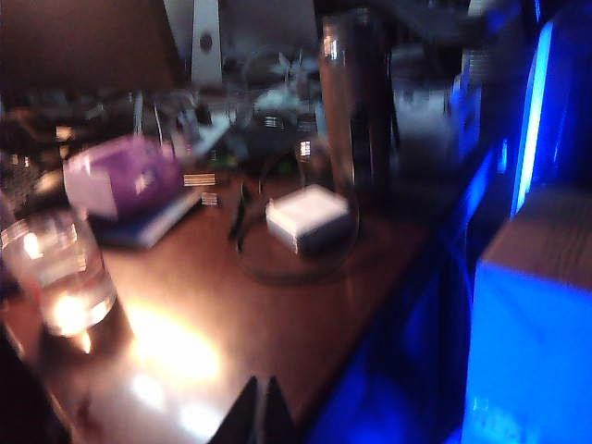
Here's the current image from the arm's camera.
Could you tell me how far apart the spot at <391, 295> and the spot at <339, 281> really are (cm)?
5.3
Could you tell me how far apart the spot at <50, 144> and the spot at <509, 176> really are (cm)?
92.0
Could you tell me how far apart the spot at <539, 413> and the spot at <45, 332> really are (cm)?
47.8
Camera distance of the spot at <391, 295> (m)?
0.395
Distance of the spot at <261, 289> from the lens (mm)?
425
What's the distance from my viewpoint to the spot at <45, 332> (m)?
0.423
